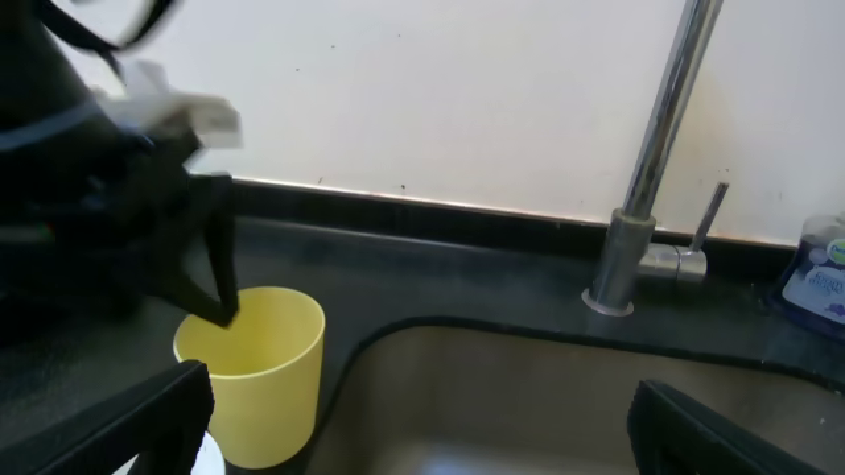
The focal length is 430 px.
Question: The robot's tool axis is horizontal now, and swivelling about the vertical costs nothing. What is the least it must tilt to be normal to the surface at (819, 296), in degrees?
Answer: Roughly 2°

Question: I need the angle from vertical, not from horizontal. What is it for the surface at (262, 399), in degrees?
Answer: Roughly 2°

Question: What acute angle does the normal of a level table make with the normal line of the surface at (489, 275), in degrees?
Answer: Roughly 0°

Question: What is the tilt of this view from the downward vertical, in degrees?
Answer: Roughly 63°

